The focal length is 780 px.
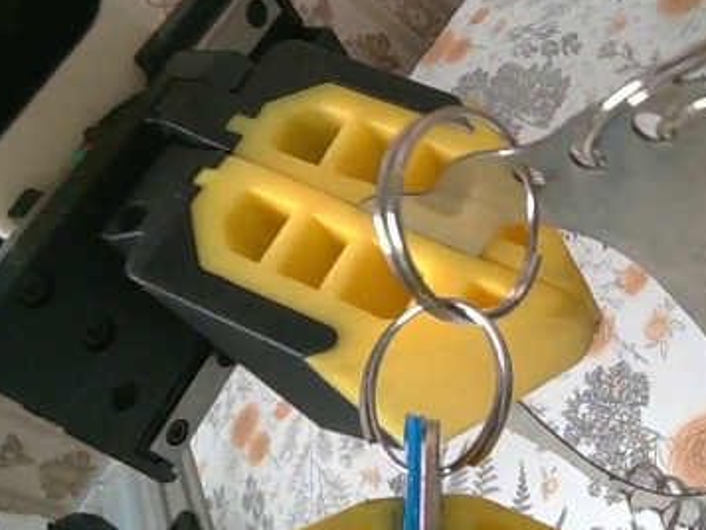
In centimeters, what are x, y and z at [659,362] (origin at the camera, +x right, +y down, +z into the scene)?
(16.3, 5.2, 40.0)

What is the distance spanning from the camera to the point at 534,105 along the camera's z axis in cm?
58.8

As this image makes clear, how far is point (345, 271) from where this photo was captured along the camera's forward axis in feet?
0.385

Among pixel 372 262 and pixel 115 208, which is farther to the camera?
pixel 115 208

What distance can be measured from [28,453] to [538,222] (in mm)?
871

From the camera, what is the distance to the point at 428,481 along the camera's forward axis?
0.076 meters

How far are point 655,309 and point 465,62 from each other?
36.0 centimetres

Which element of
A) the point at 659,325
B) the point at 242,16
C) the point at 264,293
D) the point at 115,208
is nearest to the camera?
the point at 264,293

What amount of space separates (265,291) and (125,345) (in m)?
0.043

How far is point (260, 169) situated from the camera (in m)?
0.128

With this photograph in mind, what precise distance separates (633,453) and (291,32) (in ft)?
0.993

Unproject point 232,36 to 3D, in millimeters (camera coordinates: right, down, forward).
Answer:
(-26, -49, 166)

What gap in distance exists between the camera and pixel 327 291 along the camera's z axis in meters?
0.116

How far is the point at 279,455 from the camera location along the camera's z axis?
634mm

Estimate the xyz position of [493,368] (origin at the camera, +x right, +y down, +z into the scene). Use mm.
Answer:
(21, 15, 114)

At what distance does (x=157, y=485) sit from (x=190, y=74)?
27.28 inches

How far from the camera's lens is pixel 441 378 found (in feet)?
0.373

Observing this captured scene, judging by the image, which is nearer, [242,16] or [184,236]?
[184,236]

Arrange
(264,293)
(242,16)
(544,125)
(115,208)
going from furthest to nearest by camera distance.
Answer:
(544,125)
(242,16)
(115,208)
(264,293)

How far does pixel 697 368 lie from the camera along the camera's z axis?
1.250 feet

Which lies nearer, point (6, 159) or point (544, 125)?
point (6, 159)

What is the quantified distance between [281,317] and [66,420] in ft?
0.174

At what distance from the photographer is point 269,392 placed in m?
0.689
